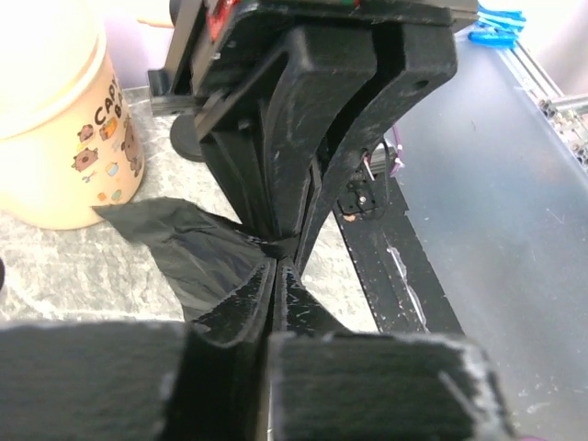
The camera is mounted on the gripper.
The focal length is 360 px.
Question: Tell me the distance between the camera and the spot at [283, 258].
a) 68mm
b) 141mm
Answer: b

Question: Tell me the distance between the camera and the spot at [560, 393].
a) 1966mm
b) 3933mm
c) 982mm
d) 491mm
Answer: d

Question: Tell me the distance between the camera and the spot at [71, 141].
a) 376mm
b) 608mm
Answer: a

